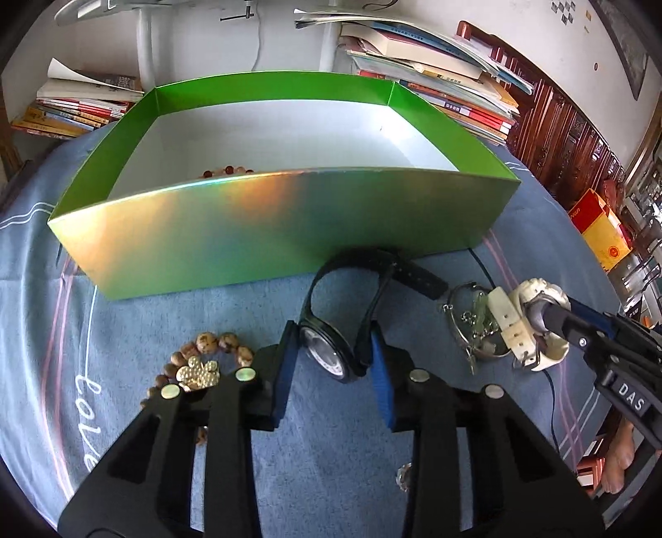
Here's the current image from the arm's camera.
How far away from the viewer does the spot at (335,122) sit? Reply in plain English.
The camera is separated from the spot at (335,122) by 26.5 centimeters.
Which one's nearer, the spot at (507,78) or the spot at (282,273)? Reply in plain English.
Of the spot at (507,78) and the spot at (282,273), nearest the camera position is the spot at (282,273).
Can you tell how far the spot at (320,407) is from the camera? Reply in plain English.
The distance from the camera to the spot at (320,407) comes out to 10.8 centimeters.
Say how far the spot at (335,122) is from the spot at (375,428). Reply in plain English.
The spot at (335,122) and the spot at (375,428) sit about 29.3 centimeters from each other.
